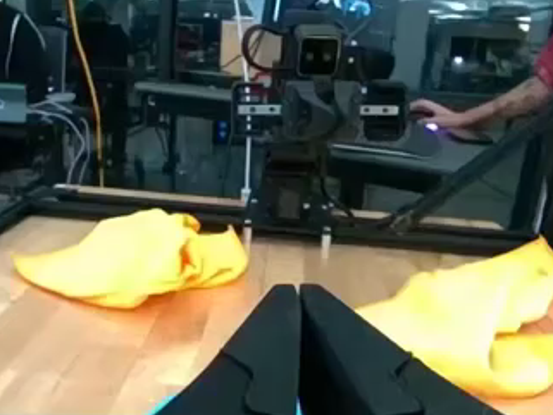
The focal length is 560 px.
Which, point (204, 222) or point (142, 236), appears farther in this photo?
point (204, 222)

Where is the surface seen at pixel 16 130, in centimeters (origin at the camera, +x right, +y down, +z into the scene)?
(-95.9, -28.5, 200.6)

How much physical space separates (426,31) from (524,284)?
10.834 feet

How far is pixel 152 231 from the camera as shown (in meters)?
0.645

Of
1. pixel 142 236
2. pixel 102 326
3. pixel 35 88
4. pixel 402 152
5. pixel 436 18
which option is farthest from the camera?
pixel 436 18

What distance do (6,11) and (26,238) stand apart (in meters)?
2.203

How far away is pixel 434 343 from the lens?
1.582ft

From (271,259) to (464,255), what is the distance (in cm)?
27.6

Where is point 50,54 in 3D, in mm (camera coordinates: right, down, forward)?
(-1201, -814, 2910)

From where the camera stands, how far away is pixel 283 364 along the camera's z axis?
0.071 meters

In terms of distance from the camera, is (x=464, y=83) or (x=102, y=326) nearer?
(x=102, y=326)

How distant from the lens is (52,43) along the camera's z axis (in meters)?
2.937

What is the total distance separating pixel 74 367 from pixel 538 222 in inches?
25.26

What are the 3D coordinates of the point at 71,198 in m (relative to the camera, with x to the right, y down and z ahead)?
(-0.310, -0.013, 0.828)

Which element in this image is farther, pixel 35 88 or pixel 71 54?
pixel 71 54

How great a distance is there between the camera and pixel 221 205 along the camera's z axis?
84.5 centimetres

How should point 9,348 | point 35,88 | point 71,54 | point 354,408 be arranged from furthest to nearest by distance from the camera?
point 71,54 > point 35,88 > point 9,348 > point 354,408

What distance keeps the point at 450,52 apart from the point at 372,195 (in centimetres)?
286.3

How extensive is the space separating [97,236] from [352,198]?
0.591 meters

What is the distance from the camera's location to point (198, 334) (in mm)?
498

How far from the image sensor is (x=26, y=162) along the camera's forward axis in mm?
2388

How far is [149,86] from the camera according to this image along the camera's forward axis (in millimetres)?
1322

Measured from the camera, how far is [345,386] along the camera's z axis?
78mm
